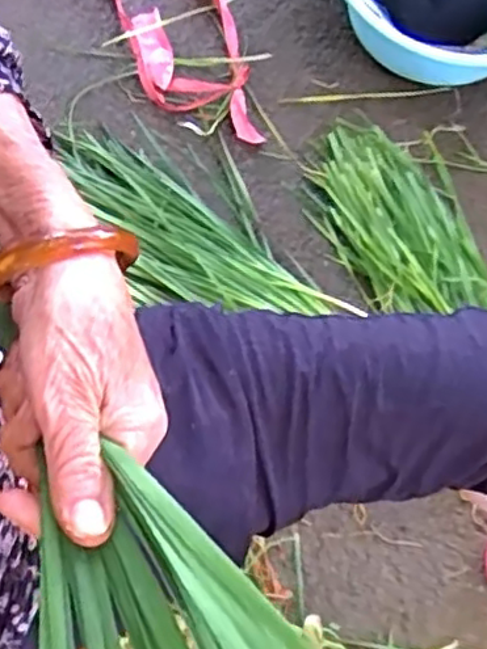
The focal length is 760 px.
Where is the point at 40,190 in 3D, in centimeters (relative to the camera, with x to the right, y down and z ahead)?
(-8.1, -5.3, 29.4)

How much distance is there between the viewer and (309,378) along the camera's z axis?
450 millimetres

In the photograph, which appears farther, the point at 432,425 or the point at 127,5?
the point at 127,5

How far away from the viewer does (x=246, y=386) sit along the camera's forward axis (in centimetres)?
44.7

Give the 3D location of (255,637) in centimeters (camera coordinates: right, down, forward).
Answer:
(0.3, 9.0, 22.5)

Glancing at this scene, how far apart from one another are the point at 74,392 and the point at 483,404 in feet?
0.942

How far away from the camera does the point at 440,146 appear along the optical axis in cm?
101.9

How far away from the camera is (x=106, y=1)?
105.0cm

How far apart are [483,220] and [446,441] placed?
1.811ft

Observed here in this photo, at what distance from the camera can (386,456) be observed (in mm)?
489

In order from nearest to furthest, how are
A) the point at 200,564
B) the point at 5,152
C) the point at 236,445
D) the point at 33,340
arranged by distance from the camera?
the point at 200,564 < the point at 33,340 < the point at 5,152 < the point at 236,445

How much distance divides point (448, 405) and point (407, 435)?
3.1cm

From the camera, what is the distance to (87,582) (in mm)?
261

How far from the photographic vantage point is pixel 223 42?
103.3 centimetres

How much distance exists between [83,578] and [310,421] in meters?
0.218

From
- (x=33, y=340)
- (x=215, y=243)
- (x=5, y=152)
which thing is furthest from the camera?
(x=215, y=243)

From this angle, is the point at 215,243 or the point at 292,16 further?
the point at 292,16

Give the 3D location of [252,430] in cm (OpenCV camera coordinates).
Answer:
(0.5, 6.1, 44.6)

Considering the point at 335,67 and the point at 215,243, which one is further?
the point at 335,67

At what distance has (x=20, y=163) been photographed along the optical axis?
0.991ft

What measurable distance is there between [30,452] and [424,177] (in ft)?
2.525

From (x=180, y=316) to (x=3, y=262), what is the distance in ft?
0.619

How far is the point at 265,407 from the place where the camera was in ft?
1.484
